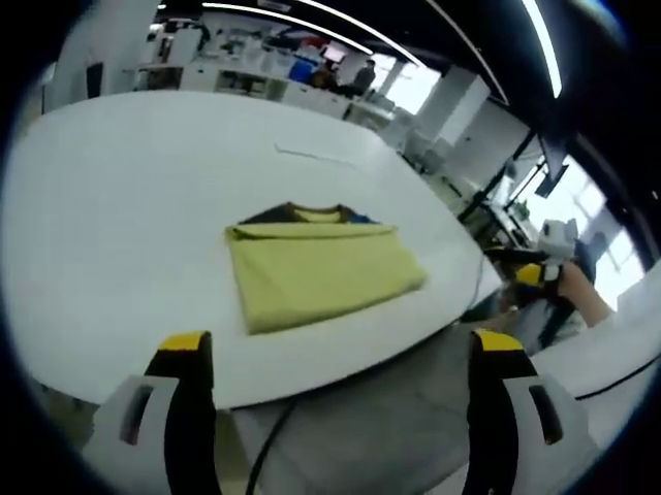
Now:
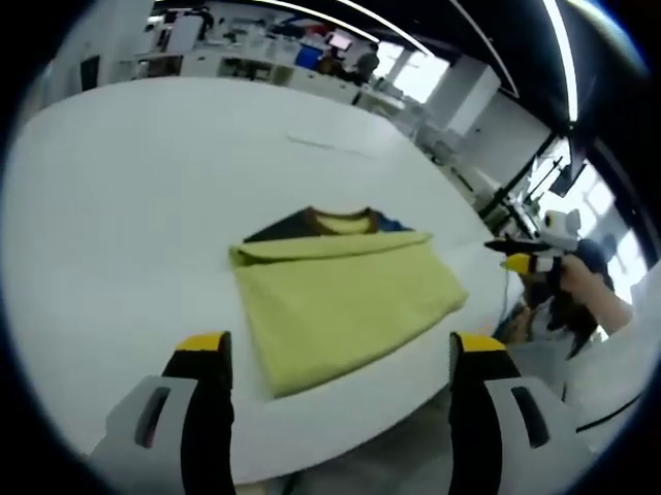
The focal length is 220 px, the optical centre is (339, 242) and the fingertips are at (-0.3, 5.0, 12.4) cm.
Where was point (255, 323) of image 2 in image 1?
[241, 280]
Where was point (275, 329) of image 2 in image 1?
[255, 283]
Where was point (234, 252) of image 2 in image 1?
[229, 230]
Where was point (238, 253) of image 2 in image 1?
[232, 230]
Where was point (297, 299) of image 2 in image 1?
[275, 265]
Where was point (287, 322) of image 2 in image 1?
[265, 279]
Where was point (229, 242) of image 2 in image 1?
[225, 224]
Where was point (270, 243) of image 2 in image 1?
[257, 225]
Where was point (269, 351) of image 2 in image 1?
[250, 297]
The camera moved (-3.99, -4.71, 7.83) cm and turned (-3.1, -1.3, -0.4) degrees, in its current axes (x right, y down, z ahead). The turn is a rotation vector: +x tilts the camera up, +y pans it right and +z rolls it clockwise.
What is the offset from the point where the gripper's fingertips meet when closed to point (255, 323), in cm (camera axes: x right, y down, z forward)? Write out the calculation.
Match in image 1: (241, 280)
Lens distortion: too large to triangulate
Depth ≈ 19.3 cm
Right of the camera ≈ -8.2 cm
Down from the camera ≈ 7.9 cm
From the fingertips = (right, down, depth) − fingertips = (-8.2, 7.9, 19.3) − (-0.3, 5.0, 12.4) = (-7.9, 2.9, 6.9) cm
Between the fingers? no
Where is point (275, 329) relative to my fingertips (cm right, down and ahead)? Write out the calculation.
Match in image 1: (255, 283)
Lens distortion: too large to triangulate
Depth ≈ 19.6 cm
Right of the camera ≈ -6.2 cm
Down from the camera ≈ 8.5 cm
From the fingertips = (right, down, depth) − fingertips = (-6.2, 8.5, 19.6) − (-0.3, 5.0, 12.4) = (-5.9, 3.5, 7.2) cm
Between the fingers? no
